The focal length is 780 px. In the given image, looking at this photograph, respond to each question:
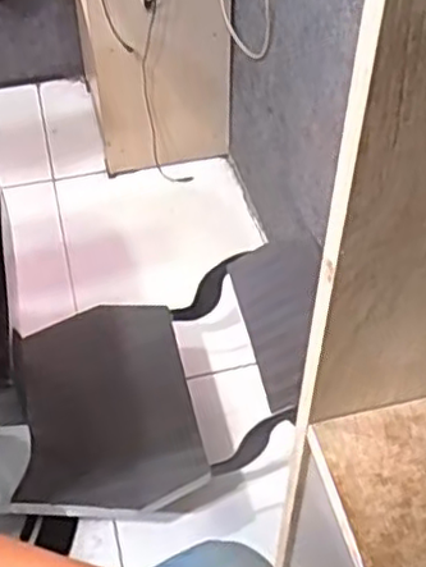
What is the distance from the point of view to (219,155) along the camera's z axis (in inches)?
69.84

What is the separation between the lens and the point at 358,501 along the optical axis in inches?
15.40

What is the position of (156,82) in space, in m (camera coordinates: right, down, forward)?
(-0.120, -0.430, 1.626)

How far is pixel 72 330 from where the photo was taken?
1.315m

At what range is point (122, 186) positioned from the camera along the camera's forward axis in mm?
1751

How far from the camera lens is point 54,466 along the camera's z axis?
116.9cm

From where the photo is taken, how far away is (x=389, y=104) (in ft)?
0.838

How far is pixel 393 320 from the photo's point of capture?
360 mm

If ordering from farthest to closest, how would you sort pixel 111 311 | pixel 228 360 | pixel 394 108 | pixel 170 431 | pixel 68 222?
pixel 68 222 → pixel 228 360 → pixel 111 311 → pixel 170 431 → pixel 394 108

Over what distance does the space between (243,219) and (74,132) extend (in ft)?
1.624

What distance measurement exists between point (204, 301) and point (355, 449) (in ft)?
3.027

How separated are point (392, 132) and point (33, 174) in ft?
5.139

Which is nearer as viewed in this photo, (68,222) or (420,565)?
(420,565)

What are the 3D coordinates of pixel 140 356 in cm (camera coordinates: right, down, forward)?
(-11.6, 11.2, 126.4)

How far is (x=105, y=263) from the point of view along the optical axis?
5.347 feet

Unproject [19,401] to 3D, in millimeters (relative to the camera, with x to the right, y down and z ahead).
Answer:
(-302, 180, 1248)

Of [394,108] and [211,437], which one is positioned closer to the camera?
[394,108]

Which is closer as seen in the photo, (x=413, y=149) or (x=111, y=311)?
(x=413, y=149)

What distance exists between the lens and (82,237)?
1669 millimetres

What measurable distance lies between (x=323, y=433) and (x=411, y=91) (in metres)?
0.208

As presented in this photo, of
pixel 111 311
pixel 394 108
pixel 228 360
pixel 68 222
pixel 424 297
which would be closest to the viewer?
pixel 394 108

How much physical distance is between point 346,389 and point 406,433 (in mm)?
40

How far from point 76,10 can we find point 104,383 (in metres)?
1.024
